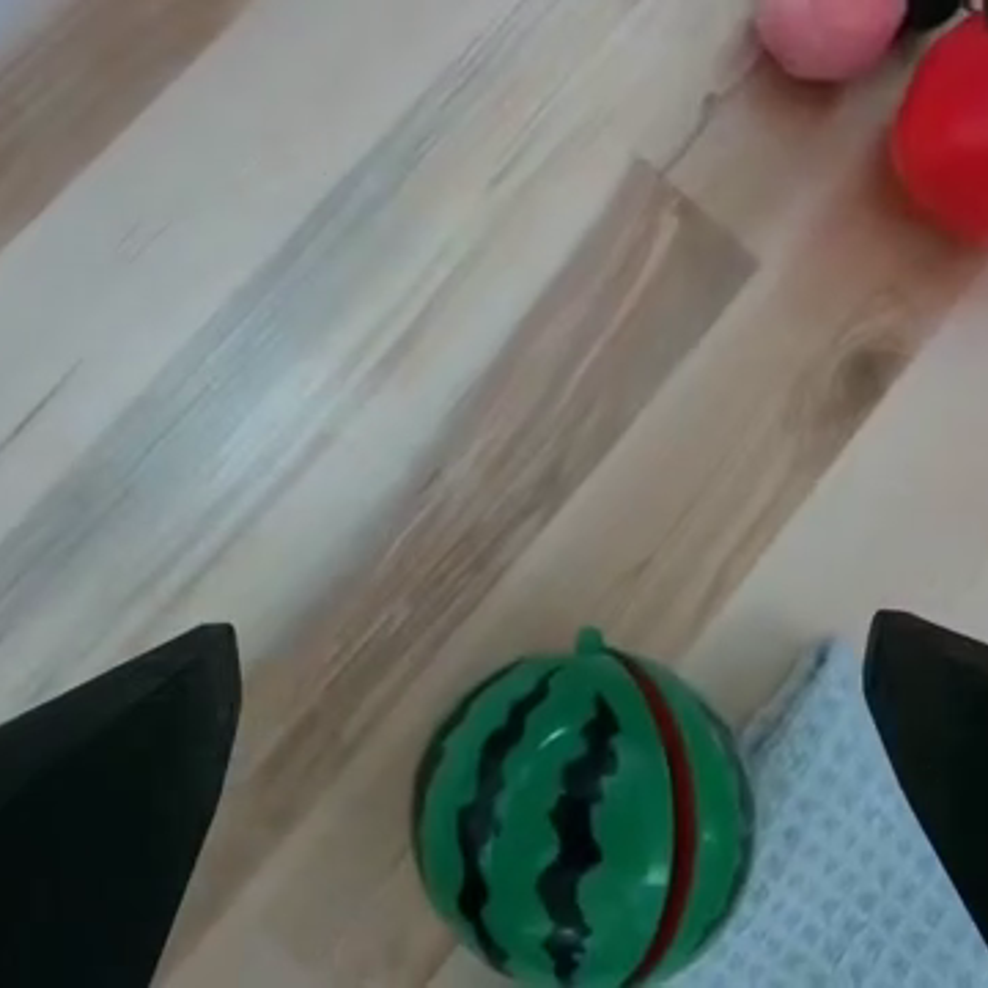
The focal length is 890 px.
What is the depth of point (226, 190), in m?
0.21
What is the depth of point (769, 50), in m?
0.23
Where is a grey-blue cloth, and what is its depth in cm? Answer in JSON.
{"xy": [830, 852], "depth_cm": 20.0}
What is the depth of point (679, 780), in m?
0.16
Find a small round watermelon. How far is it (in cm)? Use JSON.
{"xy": [583, 819], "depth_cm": 15.3}
